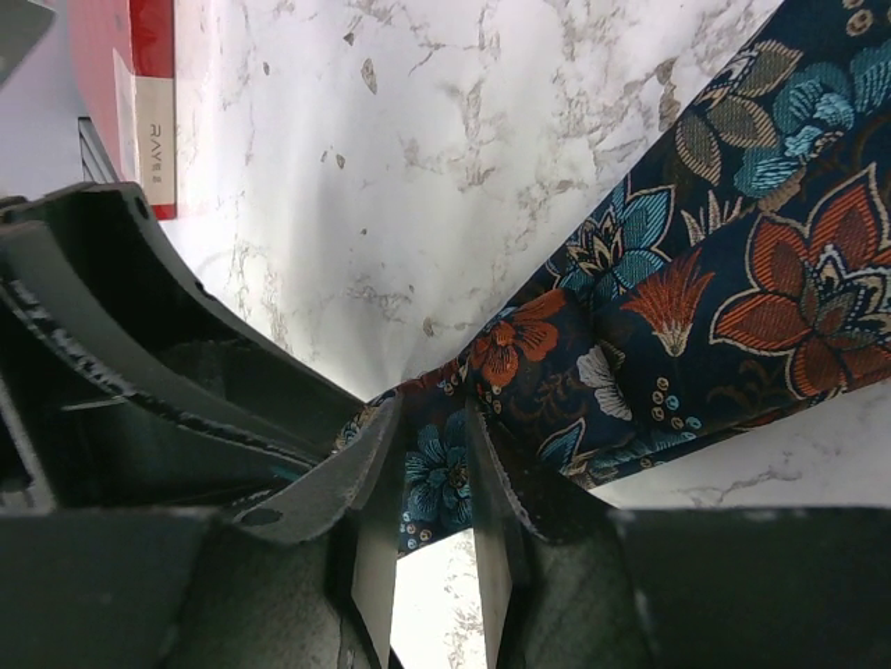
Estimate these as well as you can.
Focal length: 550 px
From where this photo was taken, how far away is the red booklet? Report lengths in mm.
Approx. 295 millimeters
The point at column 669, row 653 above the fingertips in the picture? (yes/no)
No
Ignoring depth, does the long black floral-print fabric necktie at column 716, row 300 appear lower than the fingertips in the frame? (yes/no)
No
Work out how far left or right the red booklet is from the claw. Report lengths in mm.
172 millimeters to the left
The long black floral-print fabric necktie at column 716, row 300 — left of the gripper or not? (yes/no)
No
